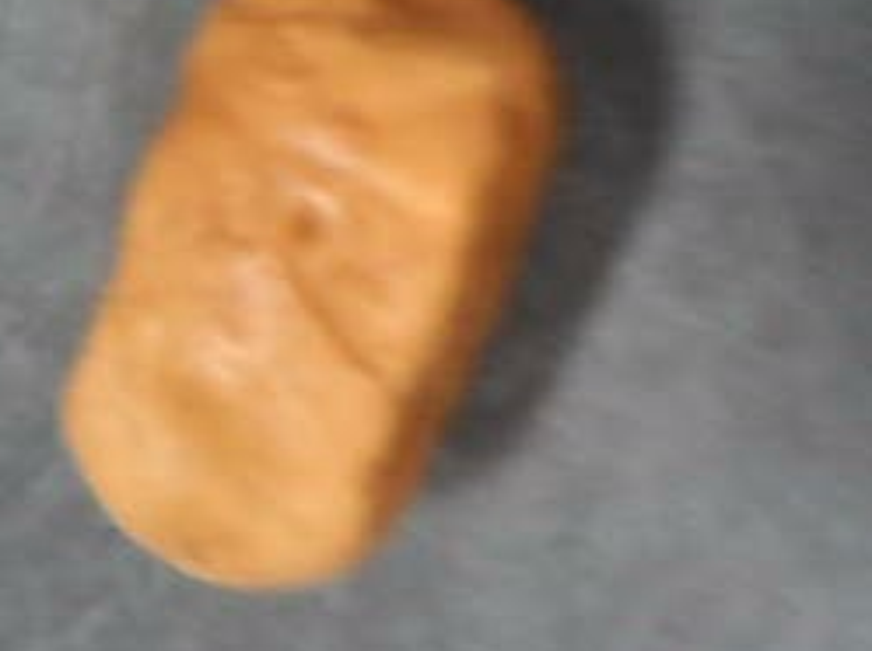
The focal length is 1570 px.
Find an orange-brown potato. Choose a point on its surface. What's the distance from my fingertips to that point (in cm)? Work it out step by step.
Where the fingertips would meet: pixel (373, 542), depth: about 12.3 cm
Orange-brown potato: pixel (337, 187), depth: about 19.8 cm
Ahead = object depth - fingertip depth = 19.8 - 12.3 = 7.5 cm
Right of the fingertips: about -0.4 cm
Down from the fingertips: about -2.7 cm
Distance = sqrt(ahead^2 + right^2 + down^2) = sqrt(7.5^2 + (-0.4)^2 + (-2.7)^2) = 8.0 cm
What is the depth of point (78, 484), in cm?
26.5
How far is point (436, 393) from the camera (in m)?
0.204
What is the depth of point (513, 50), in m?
0.205
